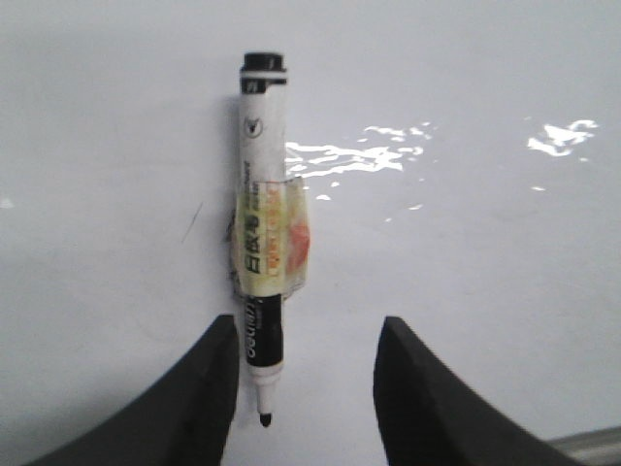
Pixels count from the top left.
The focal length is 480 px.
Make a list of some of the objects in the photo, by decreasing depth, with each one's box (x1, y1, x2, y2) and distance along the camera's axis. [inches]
1. small plastic packet: [231, 177, 310, 298]; 6.4 in
2. white marker pen: [236, 52, 288, 427]; 6.3 in

